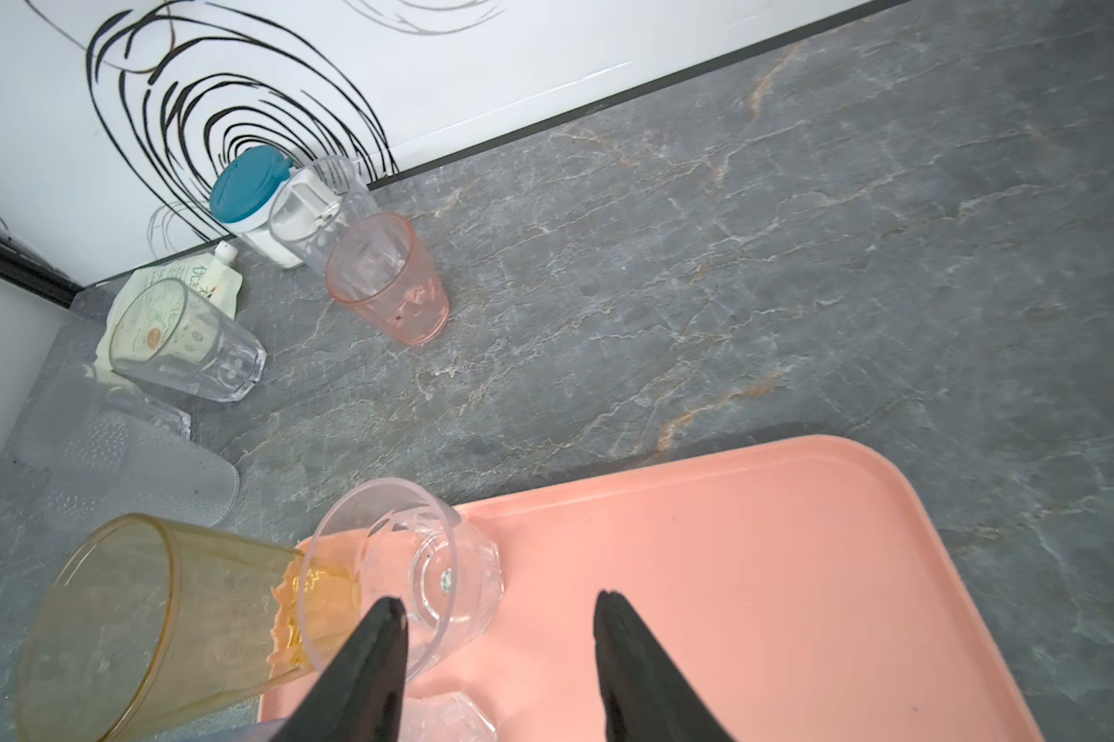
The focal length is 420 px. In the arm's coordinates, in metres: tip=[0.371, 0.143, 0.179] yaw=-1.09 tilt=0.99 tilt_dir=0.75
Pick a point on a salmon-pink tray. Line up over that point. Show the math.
Salmon-pink tray: at (772, 553)
Where the gripper would land: (607, 606)
Offset right in the image ≈ 0.087 m
Offset up in the image ≈ 0.022 m
Image right, in the arm's axes = (cos(yaw), sin(yaw)) = (cos(-1.09), sin(-1.09)) = (0.462, -0.887)
Image up, in the arm's axes = (-sin(yaw), cos(yaw)) = (0.887, 0.462)
Move = offset right · image right + offset up · image up = 0.087 · (0.462, -0.887) + 0.022 · (0.887, 0.462) = (0.060, -0.067) m
New position = tip + move = (0.371, 0.143) + (0.060, -0.067) = (0.431, 0.076) m
Distance to move = √(0.060² + (-0.067)²) = 0.090 m
Lined up to begin with (within 0.02 m)? 0.090 ≥ 0.02, so no
